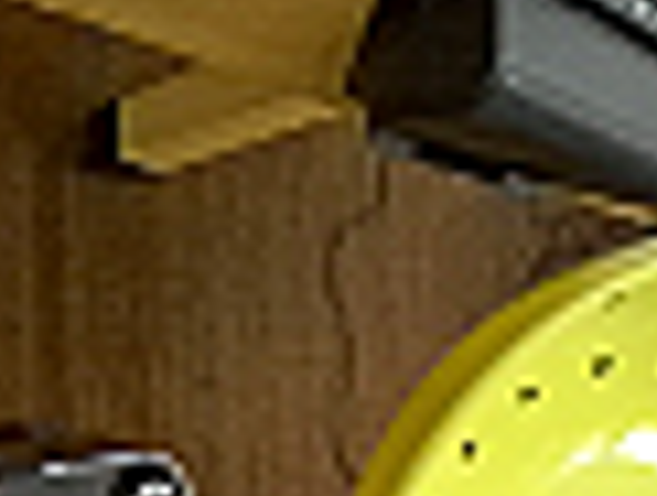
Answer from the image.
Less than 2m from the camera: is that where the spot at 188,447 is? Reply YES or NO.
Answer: YES
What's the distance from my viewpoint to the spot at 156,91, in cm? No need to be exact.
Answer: About 111cm
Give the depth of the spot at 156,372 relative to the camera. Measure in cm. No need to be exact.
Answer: About 124cm
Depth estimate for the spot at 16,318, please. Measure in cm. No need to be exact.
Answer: About 109cm
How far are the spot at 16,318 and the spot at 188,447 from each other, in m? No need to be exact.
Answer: About 0.31m
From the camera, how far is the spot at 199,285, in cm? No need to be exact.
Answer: About 131cm
